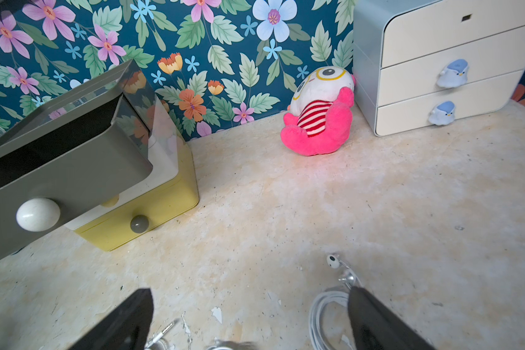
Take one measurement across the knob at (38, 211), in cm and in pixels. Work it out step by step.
True span ≈ 2.9 cm
Opposite edges: (38, 198), (38, 231)
Apparent span = 231 - 198 = 33 px
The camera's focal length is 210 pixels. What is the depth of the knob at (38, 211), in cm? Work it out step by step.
Distance = focal length * true span / apparent span = 210 * 2.9 / 33 = 18.5 cm
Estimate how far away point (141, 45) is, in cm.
46.5
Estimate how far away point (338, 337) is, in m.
0.201
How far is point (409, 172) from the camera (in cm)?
29.2
